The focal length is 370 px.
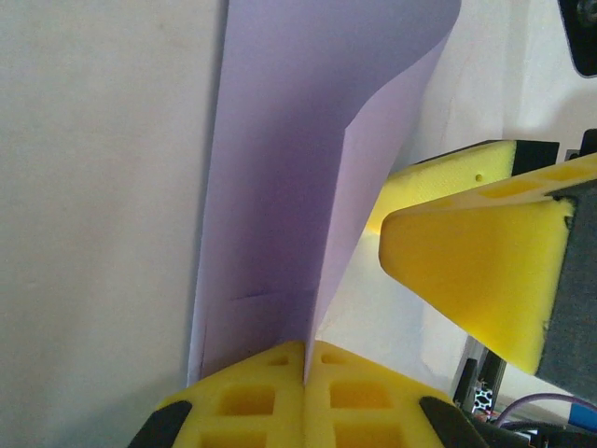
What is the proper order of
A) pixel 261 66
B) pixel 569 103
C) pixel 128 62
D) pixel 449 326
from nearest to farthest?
pixel 128 62 → pixel 261 66 → pixel 449 326 → pixel 569 103

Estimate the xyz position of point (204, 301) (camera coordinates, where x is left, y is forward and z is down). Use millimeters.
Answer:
(21, 81, 17)

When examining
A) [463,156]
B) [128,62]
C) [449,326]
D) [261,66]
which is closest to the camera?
[128,62]

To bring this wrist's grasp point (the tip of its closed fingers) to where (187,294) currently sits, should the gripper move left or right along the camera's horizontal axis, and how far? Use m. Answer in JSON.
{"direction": "left", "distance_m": 0.025}

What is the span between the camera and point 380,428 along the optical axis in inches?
2.28

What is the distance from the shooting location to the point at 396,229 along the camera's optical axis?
9.0cm

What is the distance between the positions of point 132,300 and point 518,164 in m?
0.141

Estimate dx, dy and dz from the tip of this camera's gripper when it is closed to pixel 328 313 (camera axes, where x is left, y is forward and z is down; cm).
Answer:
(-0.9, 3.7, -0.3)

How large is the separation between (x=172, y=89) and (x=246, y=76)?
0.071ft

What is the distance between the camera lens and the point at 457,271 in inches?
3.12

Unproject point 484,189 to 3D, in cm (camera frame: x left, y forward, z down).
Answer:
(-4.5, 8.9, -0.8)

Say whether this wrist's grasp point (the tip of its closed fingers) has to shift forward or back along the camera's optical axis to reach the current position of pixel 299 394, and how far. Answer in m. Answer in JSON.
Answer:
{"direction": "back", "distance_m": 0.028}

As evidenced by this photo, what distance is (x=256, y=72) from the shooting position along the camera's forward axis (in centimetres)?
8.7

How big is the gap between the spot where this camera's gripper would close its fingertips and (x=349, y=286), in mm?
53

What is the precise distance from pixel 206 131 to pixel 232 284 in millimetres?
36

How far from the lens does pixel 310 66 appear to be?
10.6 cm

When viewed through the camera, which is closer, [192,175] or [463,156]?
[192,175]

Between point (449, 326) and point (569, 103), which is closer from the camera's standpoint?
point (449, 326)

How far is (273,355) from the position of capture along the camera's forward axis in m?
0.081

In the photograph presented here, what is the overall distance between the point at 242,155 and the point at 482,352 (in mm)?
489

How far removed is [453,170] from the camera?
141 mm

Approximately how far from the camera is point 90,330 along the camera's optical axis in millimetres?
61

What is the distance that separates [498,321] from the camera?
74mm

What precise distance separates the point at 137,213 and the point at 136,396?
3.5 centimetres

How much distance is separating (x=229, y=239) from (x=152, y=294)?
0.072 ft

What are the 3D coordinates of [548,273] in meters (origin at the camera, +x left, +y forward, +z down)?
(-0.047, 0.068, 0.009)

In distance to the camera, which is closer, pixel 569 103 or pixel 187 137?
pixel 187 137
